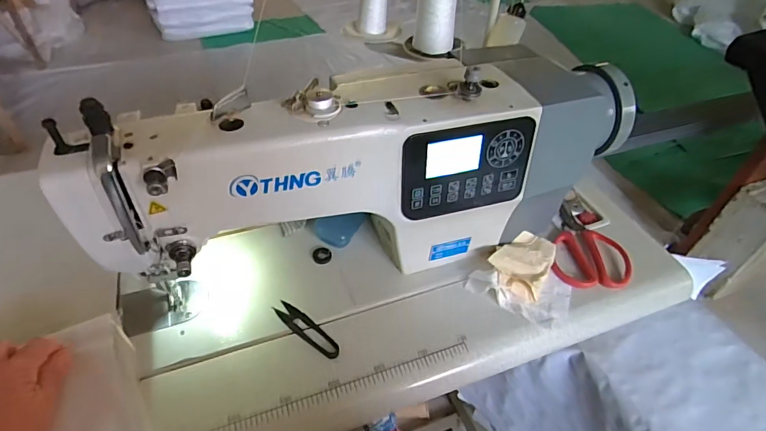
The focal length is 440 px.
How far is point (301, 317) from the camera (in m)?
0.51
